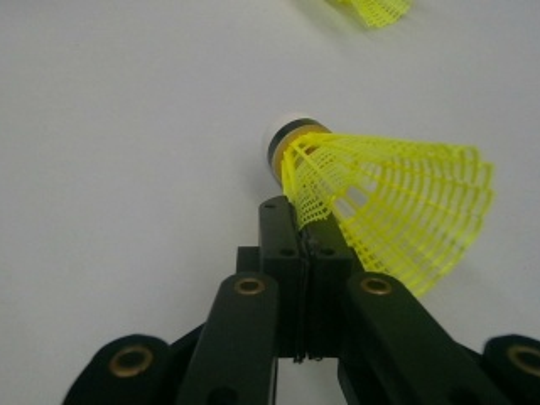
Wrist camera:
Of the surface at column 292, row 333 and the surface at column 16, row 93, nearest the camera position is the surface at column 292, row 333.
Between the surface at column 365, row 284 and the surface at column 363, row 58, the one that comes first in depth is the surface at column 365, row 284.
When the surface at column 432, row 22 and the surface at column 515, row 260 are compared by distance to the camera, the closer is the surface at column 515, row 260.
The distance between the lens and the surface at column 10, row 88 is 173 mm.
